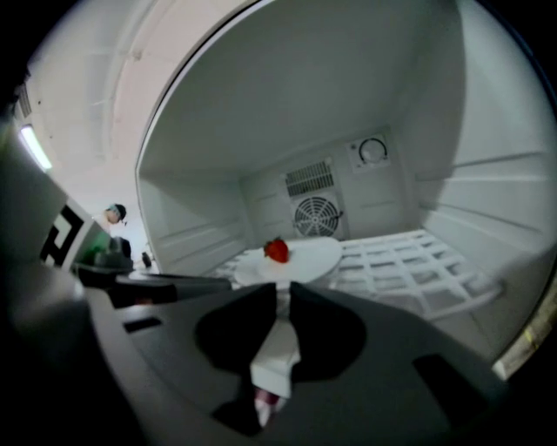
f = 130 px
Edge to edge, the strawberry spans 33 mm.
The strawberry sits 178 mm from the camera.
